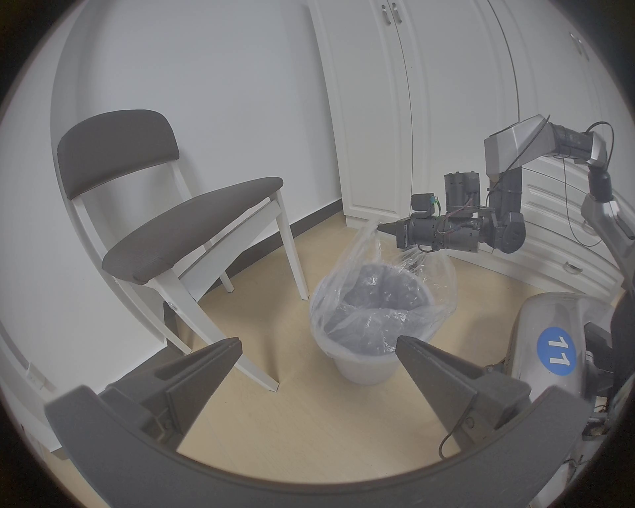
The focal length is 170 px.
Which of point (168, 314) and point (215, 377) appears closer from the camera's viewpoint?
point (215, 377)

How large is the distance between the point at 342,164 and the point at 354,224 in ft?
1.174

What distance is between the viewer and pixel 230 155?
0.654 m

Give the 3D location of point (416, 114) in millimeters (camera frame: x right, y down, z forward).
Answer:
(378, -525, 475)

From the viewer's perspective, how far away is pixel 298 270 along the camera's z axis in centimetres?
56.5

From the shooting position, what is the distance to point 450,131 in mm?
428

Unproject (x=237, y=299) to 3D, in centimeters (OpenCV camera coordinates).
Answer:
(-34.3, 19.8, 68.7)

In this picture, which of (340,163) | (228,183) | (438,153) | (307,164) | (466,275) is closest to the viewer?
(438,153)

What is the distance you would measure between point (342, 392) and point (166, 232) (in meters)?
0.490

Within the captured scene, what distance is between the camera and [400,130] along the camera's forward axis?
553mm

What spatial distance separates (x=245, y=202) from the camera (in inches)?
10.65

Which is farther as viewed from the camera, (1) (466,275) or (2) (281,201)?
(1) (466,275)

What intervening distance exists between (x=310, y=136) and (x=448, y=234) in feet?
3.284

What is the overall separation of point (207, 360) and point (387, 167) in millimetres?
845

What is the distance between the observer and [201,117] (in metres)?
0.502

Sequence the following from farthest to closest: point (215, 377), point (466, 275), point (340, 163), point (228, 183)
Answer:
point (340, 163), point (228, 183), point (466, 275), point (215, 377)

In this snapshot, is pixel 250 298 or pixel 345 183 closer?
pixel 250 298

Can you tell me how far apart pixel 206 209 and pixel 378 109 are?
0.754 meters

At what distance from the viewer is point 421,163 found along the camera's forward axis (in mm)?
574

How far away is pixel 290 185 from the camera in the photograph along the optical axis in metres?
0.940

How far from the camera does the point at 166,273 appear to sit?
156mm

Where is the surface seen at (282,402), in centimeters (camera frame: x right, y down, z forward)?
(-8.8, 37.6, 34.6)

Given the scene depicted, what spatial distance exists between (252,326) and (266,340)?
8.6 centimetres
